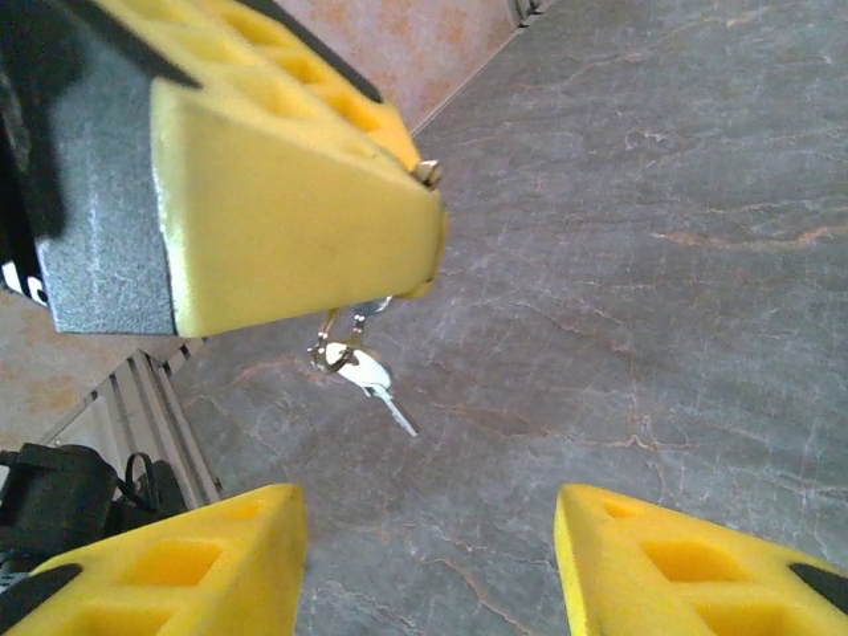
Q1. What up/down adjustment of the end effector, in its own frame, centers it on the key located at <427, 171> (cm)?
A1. It's 5.7 centimetres up.

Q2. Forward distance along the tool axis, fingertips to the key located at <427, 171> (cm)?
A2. Close to 1.6 centimetres.

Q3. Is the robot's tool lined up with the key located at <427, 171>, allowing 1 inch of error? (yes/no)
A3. No

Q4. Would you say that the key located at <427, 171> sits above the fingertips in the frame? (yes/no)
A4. Yes.

